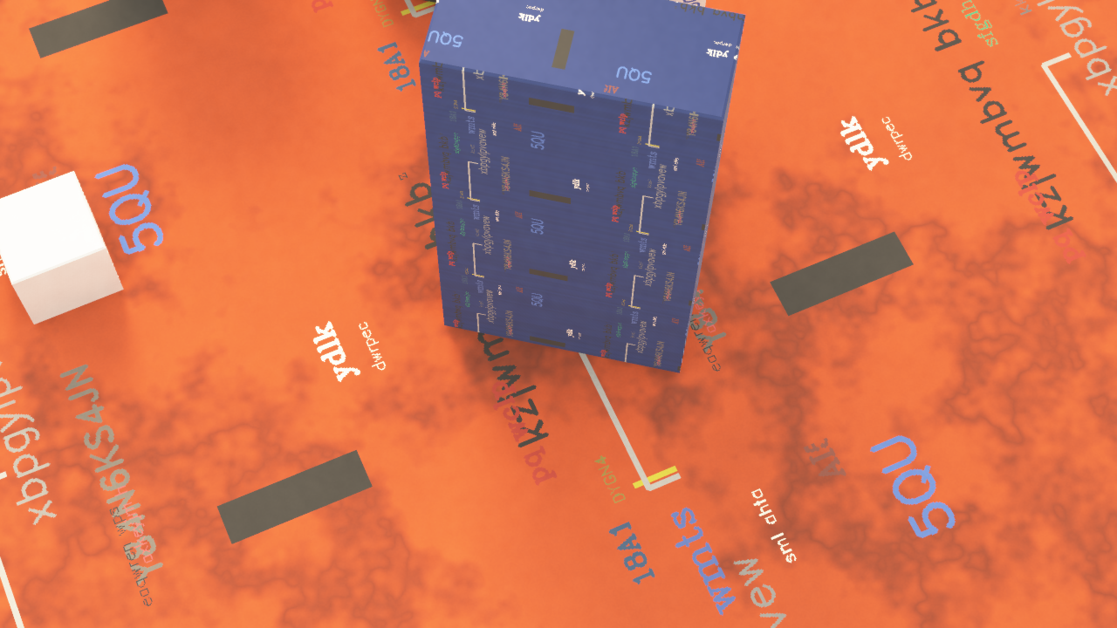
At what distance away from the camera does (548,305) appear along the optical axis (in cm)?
69.8

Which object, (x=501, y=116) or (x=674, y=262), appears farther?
(x=674, y=262)

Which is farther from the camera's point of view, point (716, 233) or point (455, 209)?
point (716, 233)

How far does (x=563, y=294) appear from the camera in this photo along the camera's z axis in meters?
0.687

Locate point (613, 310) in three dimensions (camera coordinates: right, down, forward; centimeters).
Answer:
(2.0, -0.1, 68.9)

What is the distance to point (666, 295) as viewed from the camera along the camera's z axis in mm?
670

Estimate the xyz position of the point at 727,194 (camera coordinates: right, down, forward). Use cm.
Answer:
(6.6, -4.7, 76.0)

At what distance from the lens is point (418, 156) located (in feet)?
2.511

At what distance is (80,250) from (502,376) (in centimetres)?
16.1

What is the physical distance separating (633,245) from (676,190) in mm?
44

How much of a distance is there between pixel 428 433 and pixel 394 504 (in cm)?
3.0

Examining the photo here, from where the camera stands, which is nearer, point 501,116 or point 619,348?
point 501,116

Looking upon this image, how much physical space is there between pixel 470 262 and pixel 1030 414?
8.59 inches

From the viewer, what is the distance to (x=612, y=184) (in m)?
0.608

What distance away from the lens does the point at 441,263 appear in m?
0.686

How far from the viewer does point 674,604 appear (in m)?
0.689

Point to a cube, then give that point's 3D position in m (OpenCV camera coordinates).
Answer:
[54,249], at (-0.184, -0.024, 0.706)

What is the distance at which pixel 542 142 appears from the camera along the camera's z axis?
59.4 cm
